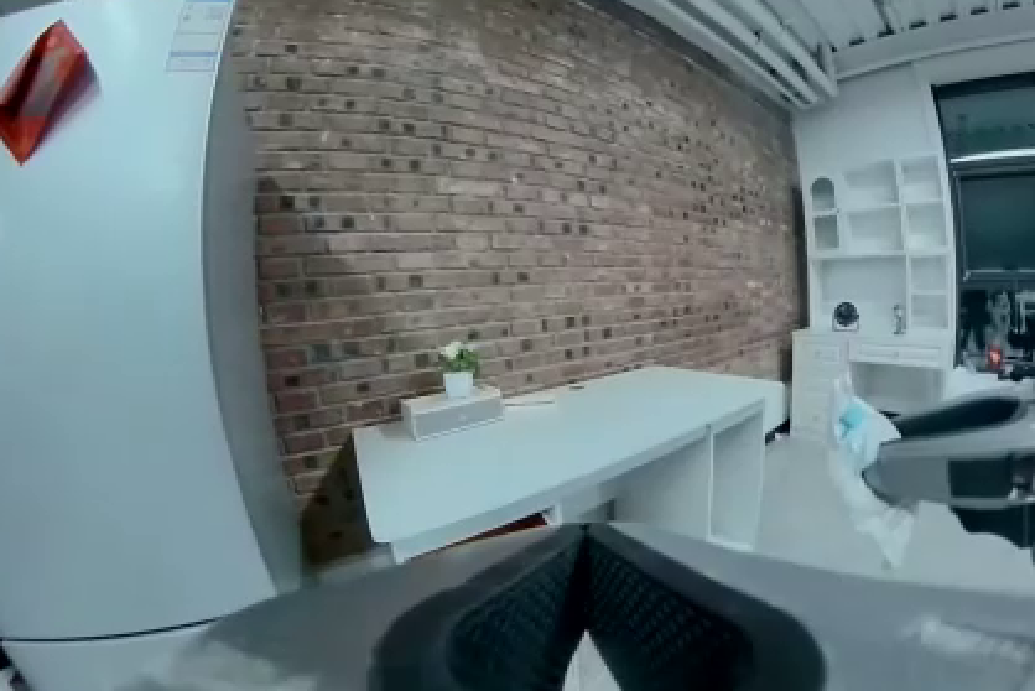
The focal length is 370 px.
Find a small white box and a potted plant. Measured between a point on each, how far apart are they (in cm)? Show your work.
Small white box: pixel (434, 414), depth ~ 85.6 cm
Potted plant: pixel (456, 362), depth ~ 93.7 cm
Difference across the image ~ 12.4 cm
Depth difference = 93.7 - 85.6 = 8.1 cm
Distance = sqrt(difference across the image**2 + depth difference**2) = sqrt(12.4**2 + 8.1**2) = 14.8 cm
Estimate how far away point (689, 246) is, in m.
1.771
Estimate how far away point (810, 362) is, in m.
2.184
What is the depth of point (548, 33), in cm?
124.8
